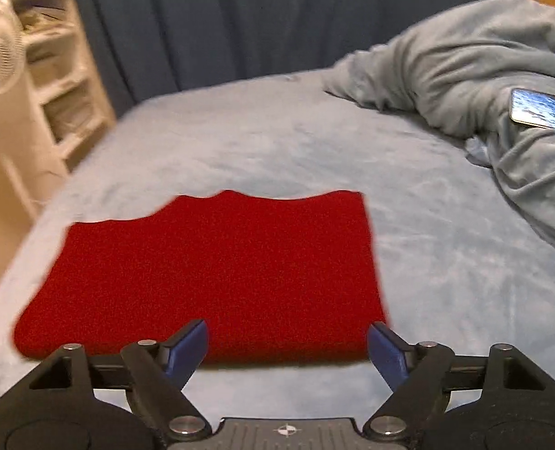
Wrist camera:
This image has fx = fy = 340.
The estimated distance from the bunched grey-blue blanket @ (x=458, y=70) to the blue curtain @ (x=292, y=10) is 92 centimetres.
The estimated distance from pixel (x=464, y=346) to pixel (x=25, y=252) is 82 centimetres.
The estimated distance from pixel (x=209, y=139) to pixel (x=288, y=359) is 71 centimetres.
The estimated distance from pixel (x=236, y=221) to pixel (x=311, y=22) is 115 centimetres.
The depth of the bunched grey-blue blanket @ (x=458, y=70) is 59 centimetres.
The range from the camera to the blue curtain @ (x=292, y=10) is 123 centimetres.
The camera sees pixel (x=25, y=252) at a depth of 60 centimetres.
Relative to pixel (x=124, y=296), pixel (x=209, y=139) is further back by 48 centimetres.
